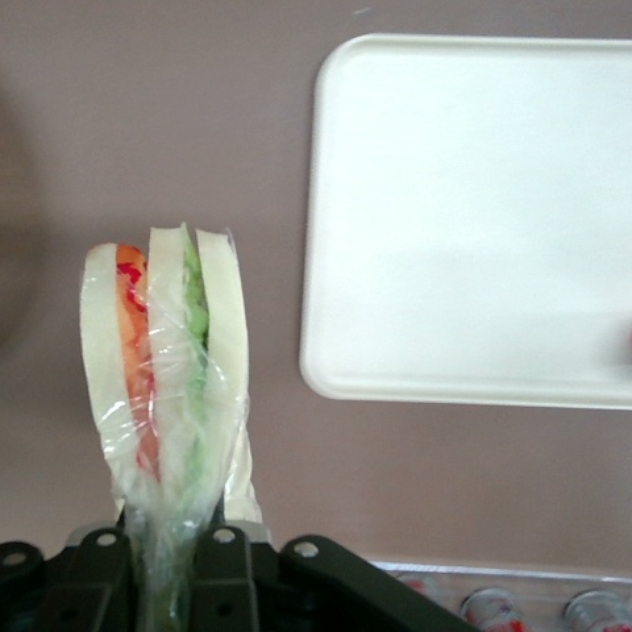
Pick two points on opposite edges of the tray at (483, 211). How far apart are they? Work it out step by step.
Real size ≈ 27.1 cm
Opposite edges: (483, 403), (491, 38)
Size in pixels = √((491 − 483)² + (403 − 38)²) = 365 px
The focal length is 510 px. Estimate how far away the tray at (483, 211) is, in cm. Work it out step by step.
Distance = focal length × real size / size in pixels = 510 × 27.1 / 365 = 37.9 cm
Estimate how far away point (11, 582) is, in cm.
10.0
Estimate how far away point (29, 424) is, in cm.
45.1
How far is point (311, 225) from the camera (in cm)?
38.5
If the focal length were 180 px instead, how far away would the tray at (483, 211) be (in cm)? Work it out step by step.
Distance = focal length × real size / size in pixels = 180 × 27.1 / 365 = 13.4 cm
